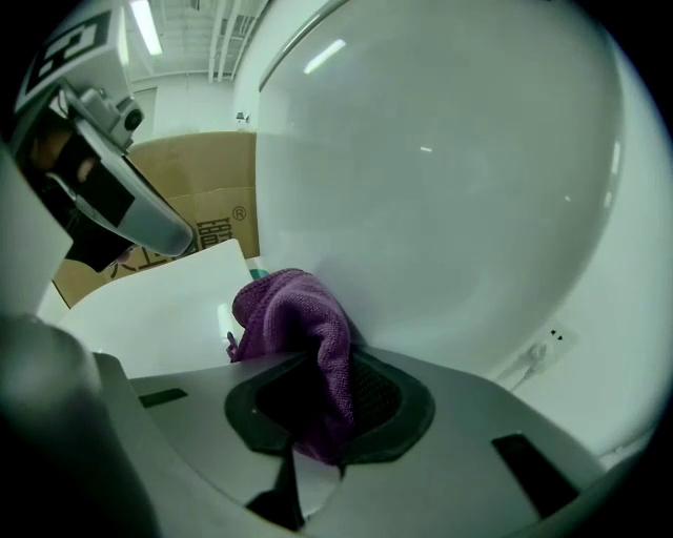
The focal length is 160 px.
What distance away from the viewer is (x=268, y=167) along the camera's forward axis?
18.6 centimetres

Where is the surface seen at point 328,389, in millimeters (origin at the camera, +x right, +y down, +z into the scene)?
(-3, 71, 77)

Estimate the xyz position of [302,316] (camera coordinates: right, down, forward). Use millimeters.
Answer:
(-20, 32, 97)

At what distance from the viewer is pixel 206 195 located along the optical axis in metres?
0.281

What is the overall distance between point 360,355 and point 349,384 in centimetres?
1.8

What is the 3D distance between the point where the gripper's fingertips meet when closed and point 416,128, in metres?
0.129

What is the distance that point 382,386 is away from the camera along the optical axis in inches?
2.47

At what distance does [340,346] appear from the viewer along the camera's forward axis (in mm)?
88

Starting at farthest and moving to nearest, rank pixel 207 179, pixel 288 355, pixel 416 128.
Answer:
pixel 207 179
pixel 288 355
pixel 416 128

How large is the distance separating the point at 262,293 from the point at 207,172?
34.8cm

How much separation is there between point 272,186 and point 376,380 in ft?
0.729

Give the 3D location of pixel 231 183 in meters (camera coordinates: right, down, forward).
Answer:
(-0.235, -0.191, 0.302)

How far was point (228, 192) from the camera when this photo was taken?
309 millimetres

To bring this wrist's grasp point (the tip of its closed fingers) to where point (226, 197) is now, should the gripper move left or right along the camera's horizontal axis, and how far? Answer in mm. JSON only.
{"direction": "left", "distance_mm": 244}

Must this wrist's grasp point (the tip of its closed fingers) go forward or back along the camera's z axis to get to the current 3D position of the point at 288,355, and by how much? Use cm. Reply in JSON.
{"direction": "back", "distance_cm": 2.0}

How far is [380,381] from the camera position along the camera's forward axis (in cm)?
6.4

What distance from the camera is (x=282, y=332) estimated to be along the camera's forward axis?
97 mm

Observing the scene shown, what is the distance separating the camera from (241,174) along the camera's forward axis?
30.5 centimetres

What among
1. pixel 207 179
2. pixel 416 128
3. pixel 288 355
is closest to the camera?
pixel 416 128

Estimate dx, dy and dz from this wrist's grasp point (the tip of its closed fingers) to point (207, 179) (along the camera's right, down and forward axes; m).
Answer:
(-0.269, -0.244, 0.158)

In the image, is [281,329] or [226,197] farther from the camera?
[226,197]

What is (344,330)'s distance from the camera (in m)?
0.095

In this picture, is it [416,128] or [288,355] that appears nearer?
[416,128]

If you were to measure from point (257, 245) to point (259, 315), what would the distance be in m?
0.369
